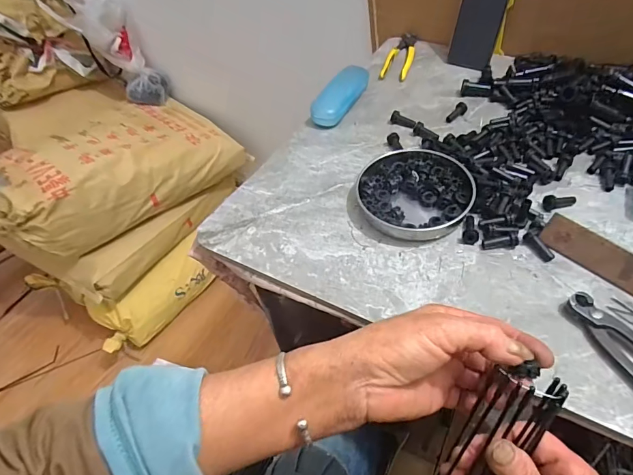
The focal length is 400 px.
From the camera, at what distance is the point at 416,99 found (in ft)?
2.140

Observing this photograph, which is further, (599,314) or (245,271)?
(245,271)

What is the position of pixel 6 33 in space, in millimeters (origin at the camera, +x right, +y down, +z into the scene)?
(-822, -546, 1141)

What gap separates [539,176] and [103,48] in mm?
1350

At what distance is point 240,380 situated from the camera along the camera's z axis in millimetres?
257

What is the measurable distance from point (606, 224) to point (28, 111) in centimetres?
157.5

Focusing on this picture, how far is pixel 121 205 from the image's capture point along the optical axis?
3.569 ft

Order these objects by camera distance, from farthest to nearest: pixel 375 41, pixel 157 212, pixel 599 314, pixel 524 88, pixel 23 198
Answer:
pixel 157 212 > pixel 23 198 > pixel 375 41 > pixel 524 88 > pixel 599 314

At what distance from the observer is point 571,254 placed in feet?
1.369

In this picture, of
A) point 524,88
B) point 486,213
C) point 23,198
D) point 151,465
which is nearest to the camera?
point 151,465

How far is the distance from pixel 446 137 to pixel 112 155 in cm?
90.8

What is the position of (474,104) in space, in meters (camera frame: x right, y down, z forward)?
(0.260, -0.219, 0.635)

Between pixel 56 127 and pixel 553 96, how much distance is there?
1518 mm

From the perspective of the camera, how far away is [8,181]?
975mm

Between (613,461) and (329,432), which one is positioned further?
(613,461)

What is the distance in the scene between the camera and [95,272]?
109.2 cm

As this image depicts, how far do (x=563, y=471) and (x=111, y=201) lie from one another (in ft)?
3.576

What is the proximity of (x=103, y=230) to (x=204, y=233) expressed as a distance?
69.5 centimetres

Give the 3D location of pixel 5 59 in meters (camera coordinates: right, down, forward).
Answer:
(-0.875, -0.504, 1.212)

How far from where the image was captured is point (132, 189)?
3.617 ft

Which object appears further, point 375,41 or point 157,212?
point 157,212

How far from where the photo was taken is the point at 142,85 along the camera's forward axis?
1.349 m

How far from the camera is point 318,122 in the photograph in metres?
0.625
